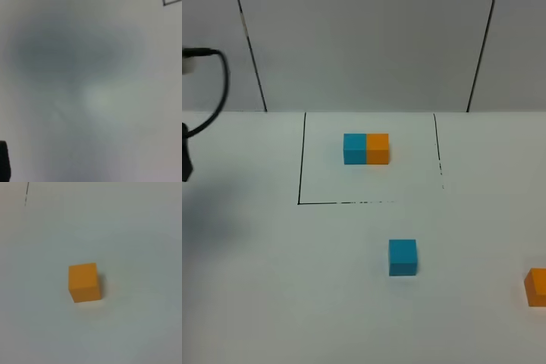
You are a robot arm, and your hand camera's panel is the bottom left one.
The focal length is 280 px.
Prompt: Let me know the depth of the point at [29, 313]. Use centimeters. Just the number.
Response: 35.7

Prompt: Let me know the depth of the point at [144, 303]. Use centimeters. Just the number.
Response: 34.5

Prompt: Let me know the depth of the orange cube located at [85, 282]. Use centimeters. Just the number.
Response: 33.2

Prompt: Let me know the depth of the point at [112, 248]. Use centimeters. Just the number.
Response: 40.6

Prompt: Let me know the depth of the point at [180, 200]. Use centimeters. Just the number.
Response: 45.1

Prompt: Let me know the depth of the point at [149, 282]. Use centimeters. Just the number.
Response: 36.3

